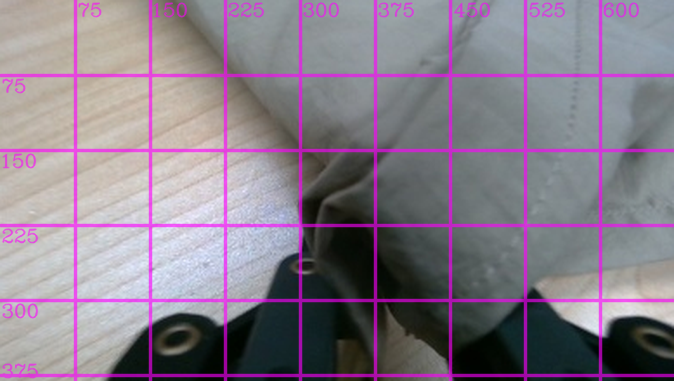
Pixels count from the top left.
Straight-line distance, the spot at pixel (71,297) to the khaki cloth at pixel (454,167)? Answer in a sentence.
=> That's roughly 4 inches.
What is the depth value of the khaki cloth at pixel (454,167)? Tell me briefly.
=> Depth: 3 inches.
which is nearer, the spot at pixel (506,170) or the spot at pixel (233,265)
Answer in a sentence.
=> The spot at pixel (506,170) sits closer.
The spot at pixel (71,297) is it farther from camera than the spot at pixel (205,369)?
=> yes
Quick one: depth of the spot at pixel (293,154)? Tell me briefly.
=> 5 inches.
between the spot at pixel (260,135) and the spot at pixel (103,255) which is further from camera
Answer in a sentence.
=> The spot at pixel (260,135) is farther.
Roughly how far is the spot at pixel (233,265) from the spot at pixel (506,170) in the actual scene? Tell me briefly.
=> About 3 inches apart.
